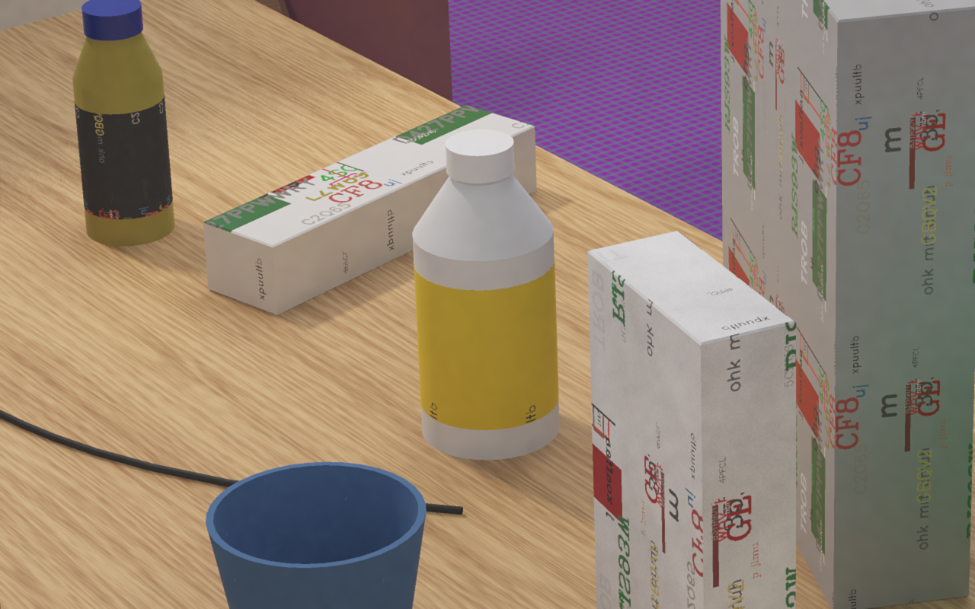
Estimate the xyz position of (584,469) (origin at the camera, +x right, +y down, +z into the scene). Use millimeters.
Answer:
(43, 73, 1571)

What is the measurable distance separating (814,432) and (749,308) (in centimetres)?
16.1

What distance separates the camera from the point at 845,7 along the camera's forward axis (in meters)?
1.350

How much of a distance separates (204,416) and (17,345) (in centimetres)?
12.6

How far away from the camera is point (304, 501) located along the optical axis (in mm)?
1423

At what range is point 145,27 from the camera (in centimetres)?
209.3

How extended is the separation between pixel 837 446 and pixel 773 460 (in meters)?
0.114

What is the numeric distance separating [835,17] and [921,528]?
0.742 ft

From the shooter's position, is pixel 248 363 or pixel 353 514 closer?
pixel 353 514

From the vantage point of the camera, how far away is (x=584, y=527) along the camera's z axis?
1523 mm

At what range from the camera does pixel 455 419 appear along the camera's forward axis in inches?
62.11

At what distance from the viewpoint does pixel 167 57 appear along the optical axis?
6.719ft

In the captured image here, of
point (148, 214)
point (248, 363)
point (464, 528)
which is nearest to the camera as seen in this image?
point (464, 528)

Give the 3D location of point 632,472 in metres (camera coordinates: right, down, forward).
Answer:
(0.055, 0.064, 1.355)

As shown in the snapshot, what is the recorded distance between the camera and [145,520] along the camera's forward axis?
1.543 meters

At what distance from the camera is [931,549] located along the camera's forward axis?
4.738ft

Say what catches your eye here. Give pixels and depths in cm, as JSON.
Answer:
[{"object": "box", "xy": [343, 215], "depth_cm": 174.3}]

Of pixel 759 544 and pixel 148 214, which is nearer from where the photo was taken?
pixel 759 544
